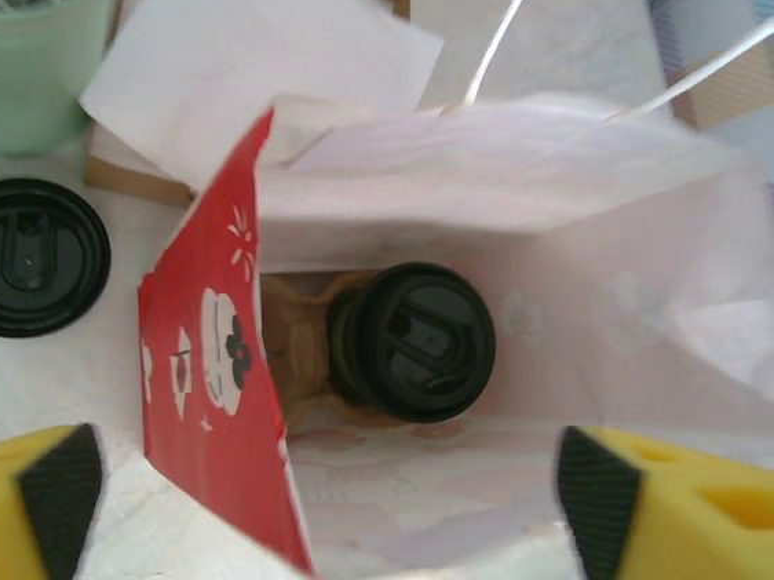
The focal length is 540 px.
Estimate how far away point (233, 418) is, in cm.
15.7
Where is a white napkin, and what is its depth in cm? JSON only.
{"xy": [258, 43], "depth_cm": 37.5}
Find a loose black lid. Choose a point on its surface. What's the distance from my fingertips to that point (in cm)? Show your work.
Where the fingertips would meet: pixel (330, 455), depth ≈ 9.3 cm
Loose black lid: pixel (19, 255), depth ≈ 31.3 cm
Ahead = object depth − fingertip depth = 31.3 − 9.3 = 22.0 cm
Right of the fingertips ≈ -17.9 cm
Down from the fingertips ≈ -3.3 cm
Distance = √(ahead² + right² + down²) = √(22.0² + (-17.9)² + (-3.3)²) = 28.6 cm
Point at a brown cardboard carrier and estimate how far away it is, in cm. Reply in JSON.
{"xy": [299, 332], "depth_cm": 35.4}
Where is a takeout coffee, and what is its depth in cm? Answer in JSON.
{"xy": [412, 338], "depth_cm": 29.1}
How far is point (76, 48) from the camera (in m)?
0.25
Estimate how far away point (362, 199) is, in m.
0.24
